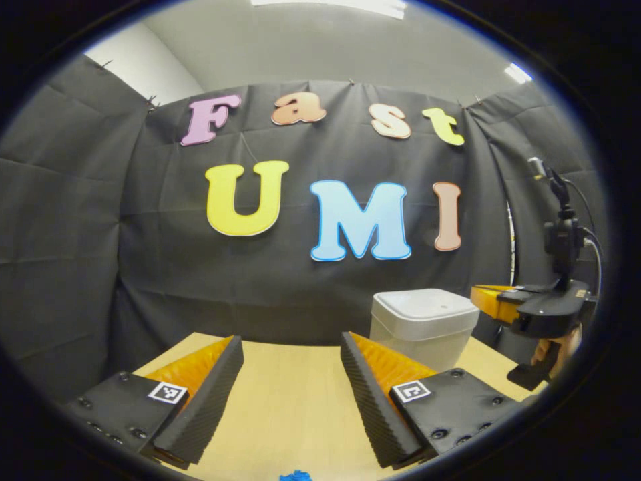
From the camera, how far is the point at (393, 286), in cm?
71.8 cm
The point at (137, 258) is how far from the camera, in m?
0.691 m
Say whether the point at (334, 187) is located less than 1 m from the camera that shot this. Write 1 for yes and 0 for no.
1
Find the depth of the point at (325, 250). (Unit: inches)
28.8 in
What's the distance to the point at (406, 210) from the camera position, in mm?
736 mm
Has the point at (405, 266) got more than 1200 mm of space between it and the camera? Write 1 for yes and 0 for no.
0
